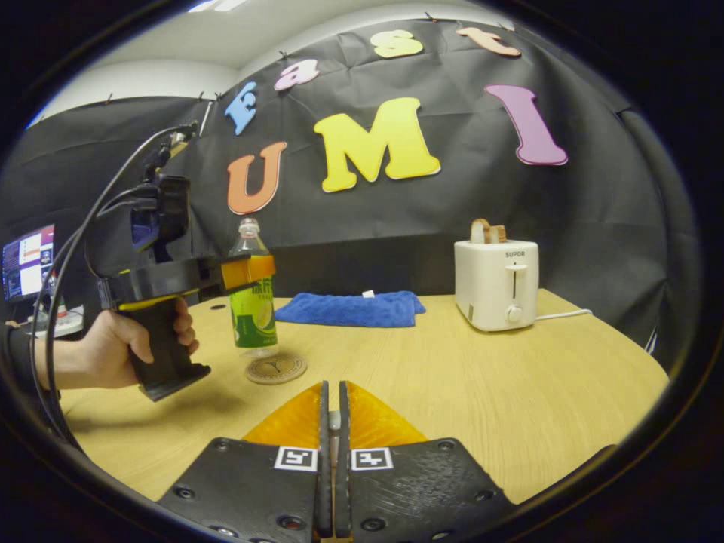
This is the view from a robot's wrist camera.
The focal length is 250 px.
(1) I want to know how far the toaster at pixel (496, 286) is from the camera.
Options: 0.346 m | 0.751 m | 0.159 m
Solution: 0.346 m
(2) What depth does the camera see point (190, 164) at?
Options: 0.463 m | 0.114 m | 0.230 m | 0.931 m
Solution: 0.931 m
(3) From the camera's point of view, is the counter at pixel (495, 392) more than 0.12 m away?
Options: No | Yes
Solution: Yes
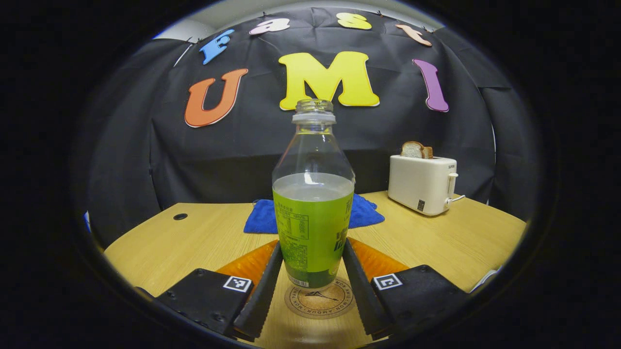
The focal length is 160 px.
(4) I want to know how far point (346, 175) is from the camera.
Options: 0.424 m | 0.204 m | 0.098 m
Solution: 0.098 m
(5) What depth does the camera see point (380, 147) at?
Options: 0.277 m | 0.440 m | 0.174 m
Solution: 0.440 m
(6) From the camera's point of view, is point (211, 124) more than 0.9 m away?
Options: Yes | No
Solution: No
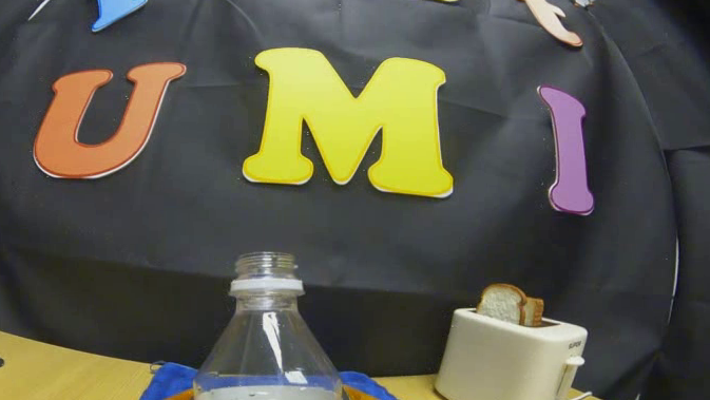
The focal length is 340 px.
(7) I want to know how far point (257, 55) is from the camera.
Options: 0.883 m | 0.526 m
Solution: 0.526 m
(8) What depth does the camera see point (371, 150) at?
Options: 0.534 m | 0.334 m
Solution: 0.534 m
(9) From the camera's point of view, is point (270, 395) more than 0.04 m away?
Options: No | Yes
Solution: Yes
